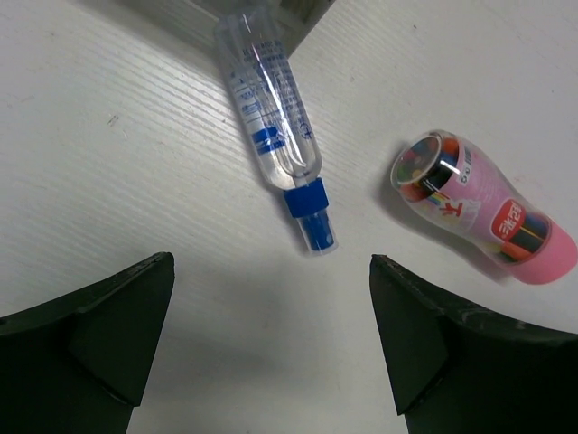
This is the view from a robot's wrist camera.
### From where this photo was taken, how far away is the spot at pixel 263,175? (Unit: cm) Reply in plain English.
By my estimate, the spot at pixel 263,175 is 20.7 cm from the camera.

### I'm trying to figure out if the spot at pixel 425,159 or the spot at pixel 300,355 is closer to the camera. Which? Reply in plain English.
In the comparison between the spot at pixel 425,159 and the spot at pixel 300,355, the closer to the camera is the spot at pixel 425,159.

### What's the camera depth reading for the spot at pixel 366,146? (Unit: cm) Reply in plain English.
From the lens, the spot at pixel 366,146 is about 22.1 cm away.

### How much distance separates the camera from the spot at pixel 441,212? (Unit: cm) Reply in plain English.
In camera coordinates, the spot at pixel 441,212 has a depth of 19.9 cm.

